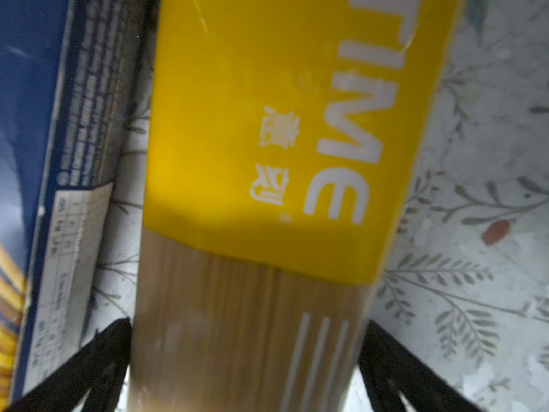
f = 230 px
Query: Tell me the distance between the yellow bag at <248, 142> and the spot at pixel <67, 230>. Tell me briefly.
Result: 61 mm or so.
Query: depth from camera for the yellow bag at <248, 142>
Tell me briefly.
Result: Approximately 57 mm.
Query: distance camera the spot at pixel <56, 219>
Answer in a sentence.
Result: I'd estimate 59 mm.
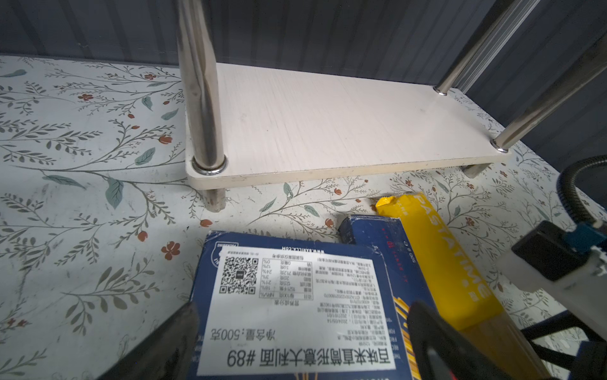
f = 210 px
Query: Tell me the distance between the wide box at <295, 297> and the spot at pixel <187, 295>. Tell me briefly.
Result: 113 mm or so.
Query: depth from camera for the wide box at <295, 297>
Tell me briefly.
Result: Approximately 138 mm.
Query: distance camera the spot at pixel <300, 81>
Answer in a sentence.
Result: I'd estimate 332 mm.
